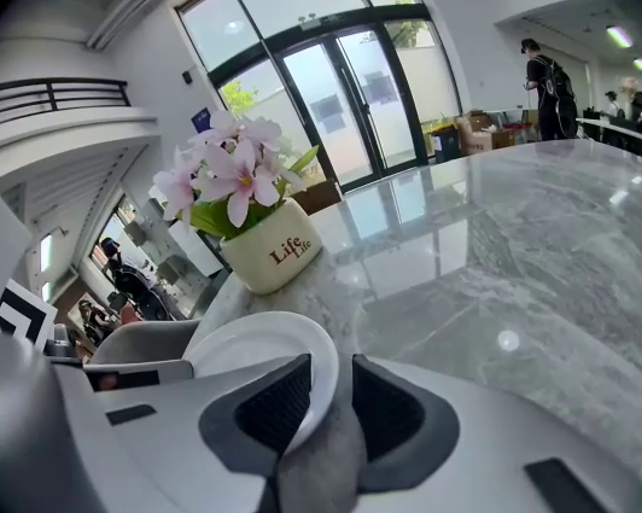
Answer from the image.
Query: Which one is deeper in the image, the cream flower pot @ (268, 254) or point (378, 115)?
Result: point (378, 115)
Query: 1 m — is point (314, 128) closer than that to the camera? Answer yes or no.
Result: no
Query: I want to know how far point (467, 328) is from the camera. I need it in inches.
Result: 3.5
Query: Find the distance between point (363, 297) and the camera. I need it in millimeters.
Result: 149
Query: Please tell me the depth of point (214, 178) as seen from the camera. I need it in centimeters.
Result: 13.4
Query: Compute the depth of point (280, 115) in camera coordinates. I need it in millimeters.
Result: 2301
